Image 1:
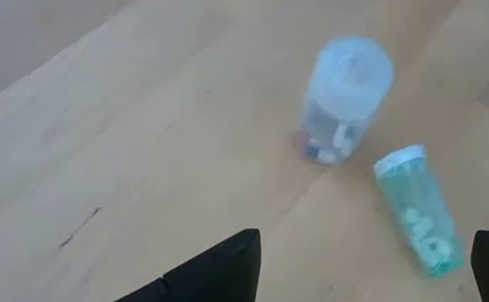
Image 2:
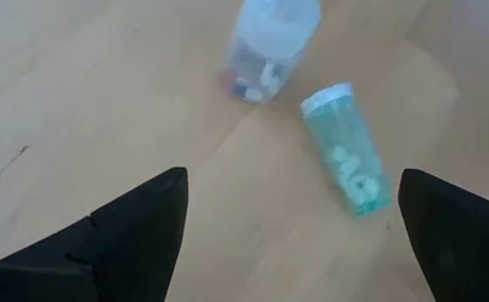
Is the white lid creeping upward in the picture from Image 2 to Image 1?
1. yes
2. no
2. no
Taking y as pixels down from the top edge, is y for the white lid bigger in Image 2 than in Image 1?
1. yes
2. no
2. no
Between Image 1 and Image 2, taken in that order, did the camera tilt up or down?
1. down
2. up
1. down
